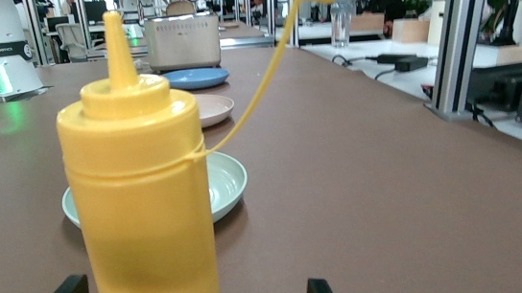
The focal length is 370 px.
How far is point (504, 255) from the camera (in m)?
0.299
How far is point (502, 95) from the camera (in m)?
0.651
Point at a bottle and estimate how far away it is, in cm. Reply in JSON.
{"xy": [130, 138], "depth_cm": 13.9}
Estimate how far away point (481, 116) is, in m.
0.627
